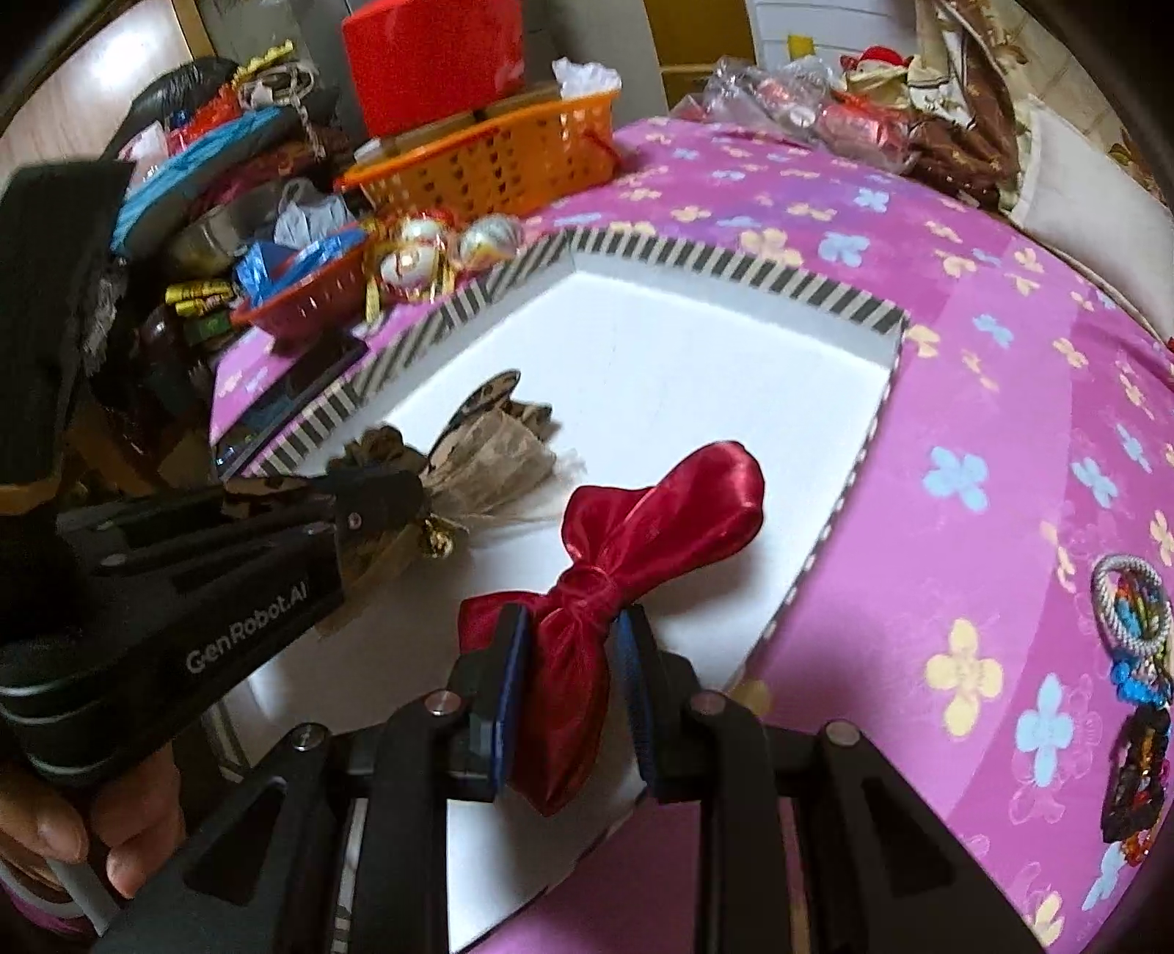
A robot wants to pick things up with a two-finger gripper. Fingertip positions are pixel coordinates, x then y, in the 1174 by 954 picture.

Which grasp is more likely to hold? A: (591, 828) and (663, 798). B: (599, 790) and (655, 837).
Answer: B

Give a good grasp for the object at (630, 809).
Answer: [[579, 805], [640, 856]]

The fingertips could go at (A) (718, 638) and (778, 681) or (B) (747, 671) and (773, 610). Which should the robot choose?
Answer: A

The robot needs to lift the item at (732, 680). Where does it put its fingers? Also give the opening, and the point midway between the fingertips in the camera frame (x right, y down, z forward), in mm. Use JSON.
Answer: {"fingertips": [[729, 619], [792, 662]], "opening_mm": 26, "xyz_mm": [62, 44, 128]}

